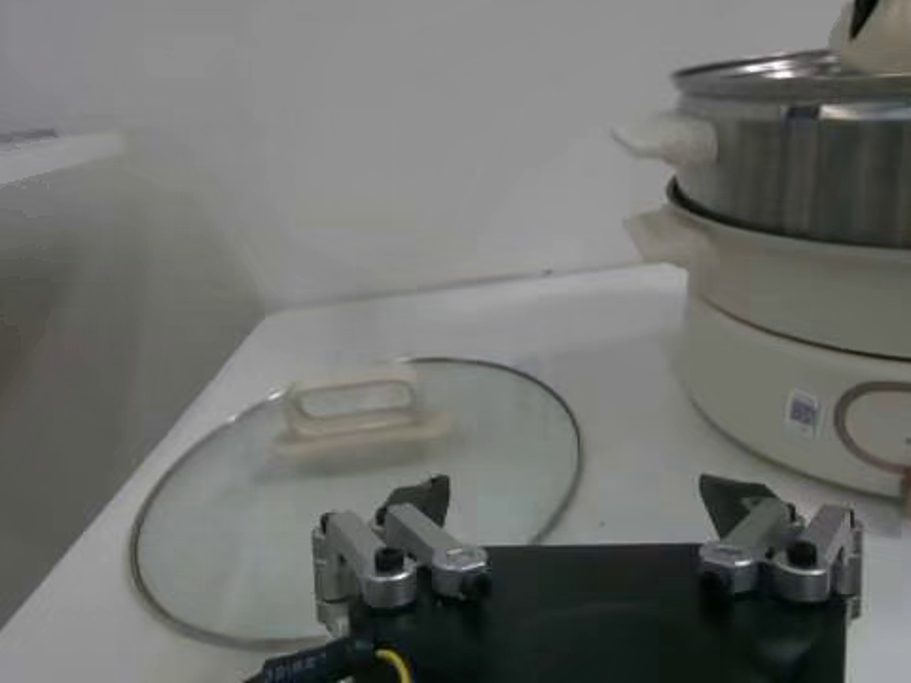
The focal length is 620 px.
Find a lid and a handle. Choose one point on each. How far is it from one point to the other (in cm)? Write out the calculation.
Lid: at (313, 455), depth ≈ 43.8 cm
Handle: at (675, 137), depth ≈ 33.3 cm
Gap across the image ≈ 30.0 cm
Depth gap = 43.8 - 33.3 = 10.5 cm
Straight-line distance = √(gap across the image² + depth gap²) = √(30.0² + 10.5²) = 31.8 cm
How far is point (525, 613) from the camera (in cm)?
14.9
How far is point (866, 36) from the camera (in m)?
0.30
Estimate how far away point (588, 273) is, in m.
0.72
